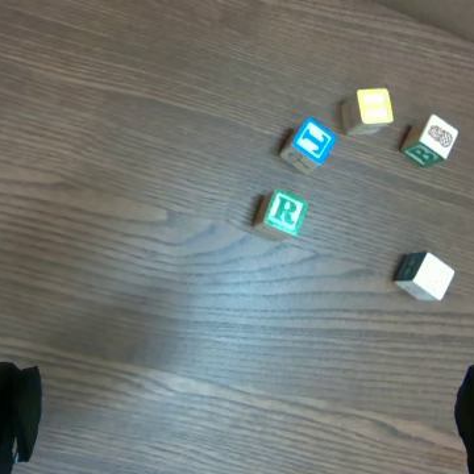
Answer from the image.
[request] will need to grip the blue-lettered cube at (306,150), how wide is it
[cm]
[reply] 3.2 cm
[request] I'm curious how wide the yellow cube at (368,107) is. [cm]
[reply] 4.0 cm
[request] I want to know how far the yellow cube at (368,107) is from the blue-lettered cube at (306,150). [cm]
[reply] 7.1 cm
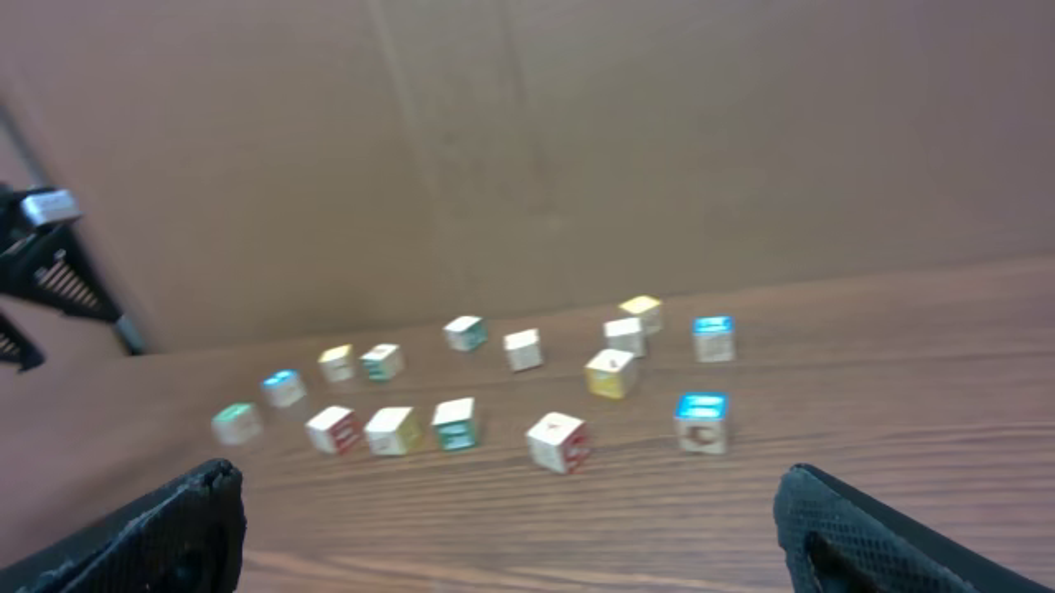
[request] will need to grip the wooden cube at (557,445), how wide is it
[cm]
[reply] 4.8 cm
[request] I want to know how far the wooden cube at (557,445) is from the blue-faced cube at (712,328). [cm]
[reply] 18.6 cm
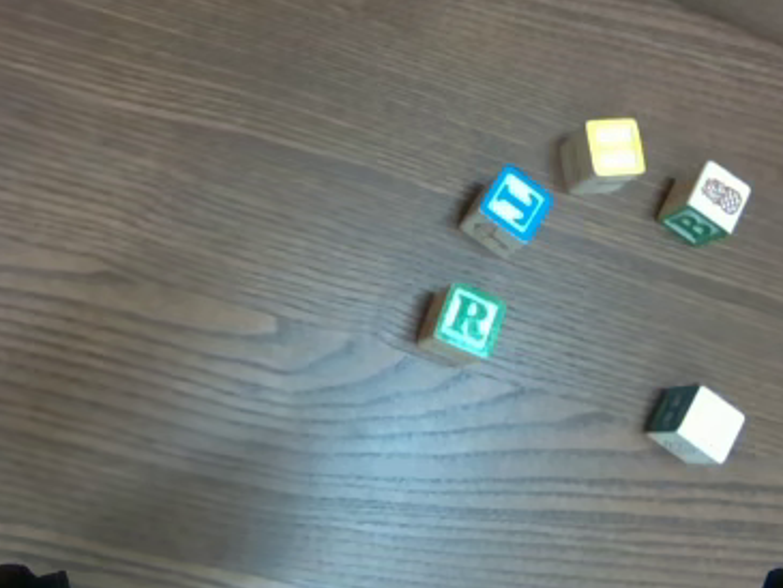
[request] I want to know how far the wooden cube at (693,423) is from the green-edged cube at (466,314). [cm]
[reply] 13.2 cm
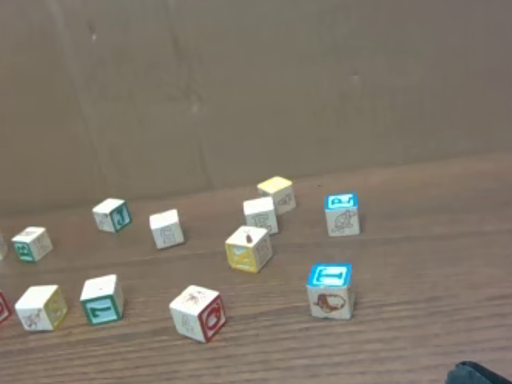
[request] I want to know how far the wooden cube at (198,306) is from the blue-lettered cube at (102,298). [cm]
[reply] 9.6 cm
